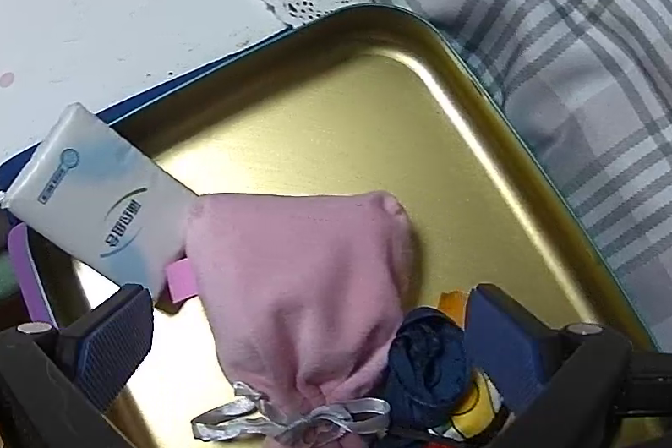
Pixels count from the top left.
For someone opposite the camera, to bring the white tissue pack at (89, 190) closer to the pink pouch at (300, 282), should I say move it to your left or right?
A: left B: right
A
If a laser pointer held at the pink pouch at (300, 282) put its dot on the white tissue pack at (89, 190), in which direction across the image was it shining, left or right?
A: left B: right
A
